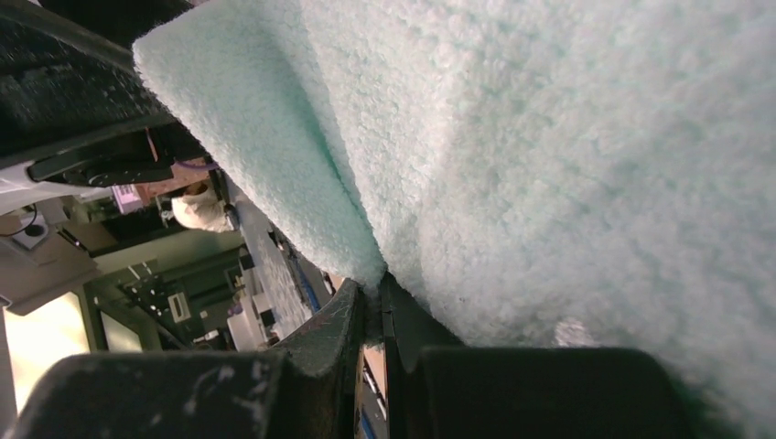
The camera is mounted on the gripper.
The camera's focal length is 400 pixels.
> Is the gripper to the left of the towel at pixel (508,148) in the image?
Yes.
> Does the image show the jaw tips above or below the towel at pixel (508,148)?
Below.
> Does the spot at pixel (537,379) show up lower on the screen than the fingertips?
Yes.
